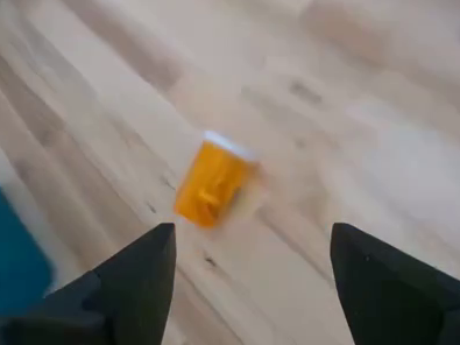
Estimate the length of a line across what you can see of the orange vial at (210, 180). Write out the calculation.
True size ~ 4.2 cm
Endpoints: (190, 170), (235, 193)
Size in the image = sqrt((235 - 190)**2 + (193 - 170)**2) = 51 px
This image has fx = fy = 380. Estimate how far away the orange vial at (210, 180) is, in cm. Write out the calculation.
Distance = focal length * true size / size in the image = 380 * 4.2 / 51 = 31.3 cm
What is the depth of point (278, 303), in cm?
28.4
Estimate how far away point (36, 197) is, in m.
0.43
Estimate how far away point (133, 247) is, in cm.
8.7
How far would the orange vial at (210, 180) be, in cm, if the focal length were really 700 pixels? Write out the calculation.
Distance = focal length * true size / size in the image = 700 * 4.2 / 51 = 57.6 cm
